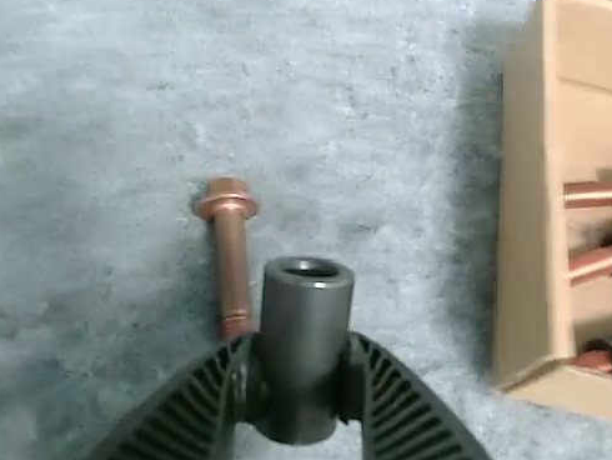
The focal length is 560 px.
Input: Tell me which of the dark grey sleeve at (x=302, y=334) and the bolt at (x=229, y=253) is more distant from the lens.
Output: Looks like the bolt.
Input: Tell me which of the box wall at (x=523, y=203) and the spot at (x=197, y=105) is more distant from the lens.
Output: Looks like the spot at (x=197, y=105).
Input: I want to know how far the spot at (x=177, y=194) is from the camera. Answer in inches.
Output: It's 7.6 inches away.
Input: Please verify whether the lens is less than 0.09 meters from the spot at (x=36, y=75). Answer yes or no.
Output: no
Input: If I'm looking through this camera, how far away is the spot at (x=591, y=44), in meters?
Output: The depth is 0.230 meters.
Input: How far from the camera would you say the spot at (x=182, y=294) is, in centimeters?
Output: 17.7 centimeters or so.
